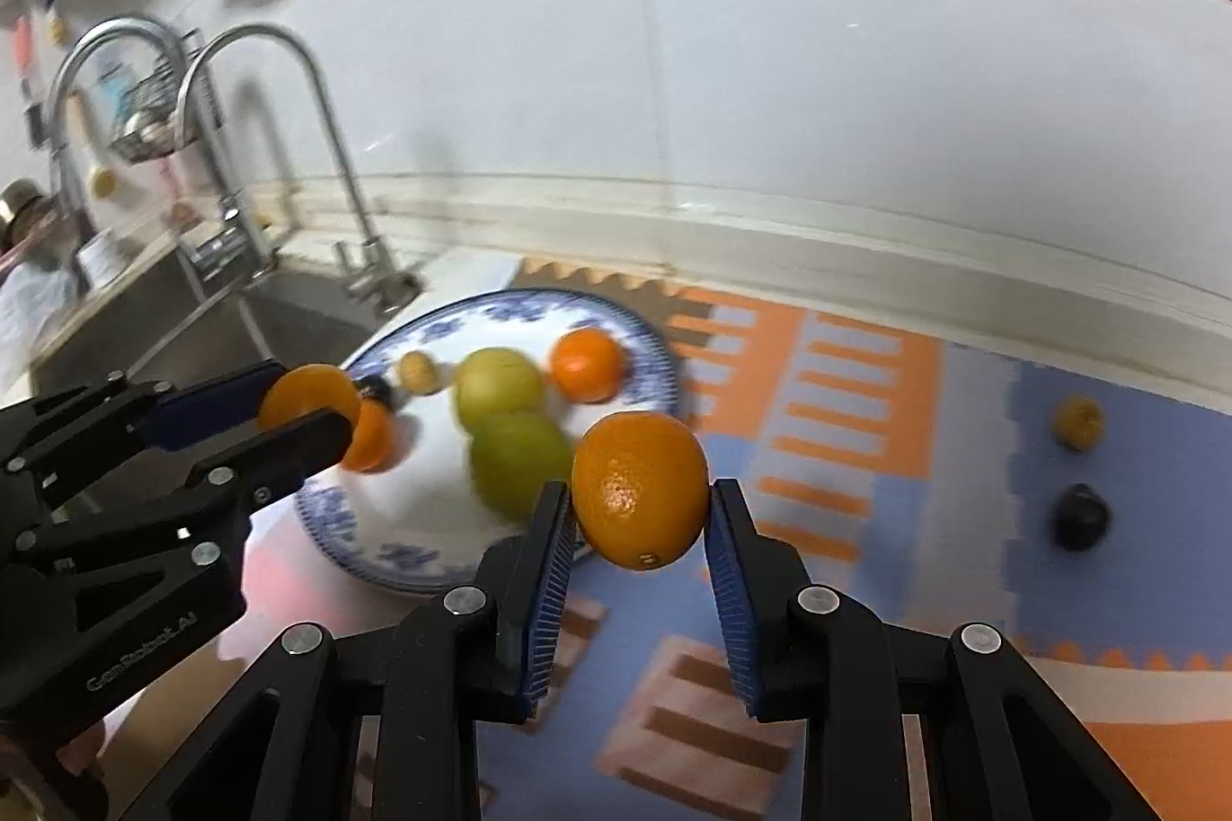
To end up at the small orange at (638, 468), should the blue-patterned plate at (408, 529) be nudged left or right?
[A] right [B] left
A

The blue-patterned plate at (408, 529) doesn't move, so does the small orange at (638, 468) have to travel farther from the camera or closer to the camera to get to it?
[A] farther [B] closer
A

I'm curious, is the small orange at (638, 468) narrower than 1.2 centimetres?
[A] No [B] Yes
A

